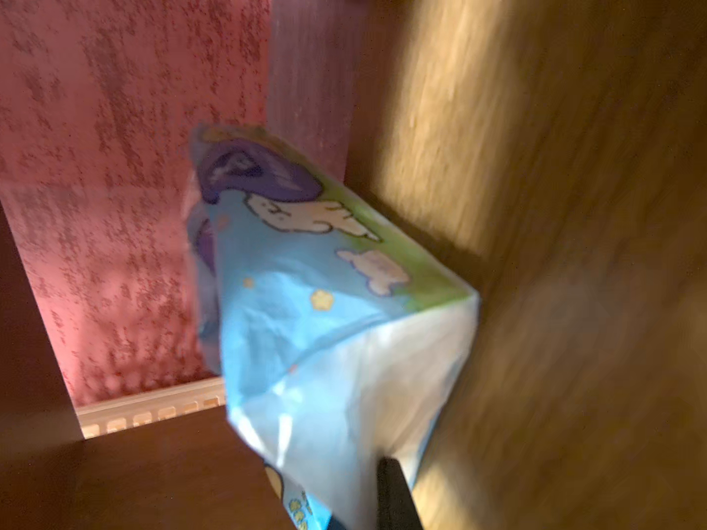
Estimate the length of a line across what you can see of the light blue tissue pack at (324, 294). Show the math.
Real span ≈ 6.2 cm
Opposite edges: (227, 416), (385, 219)
Span in the image = √((385 - 227)² + (416 - 219)²) = 253 px
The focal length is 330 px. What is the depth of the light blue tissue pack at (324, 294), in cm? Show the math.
Distance from the camera = focal length × real span / span in the image = 330 × 6.2 / 253 = 8.1 cm
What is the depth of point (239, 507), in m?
0.250
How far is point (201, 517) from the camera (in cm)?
24.2
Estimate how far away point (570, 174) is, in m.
0.065
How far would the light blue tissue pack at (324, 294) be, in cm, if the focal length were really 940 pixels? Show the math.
Distance from the camera = focal length × real span / span in the image = 940 × 6.2 / 253 = 23.0 cm
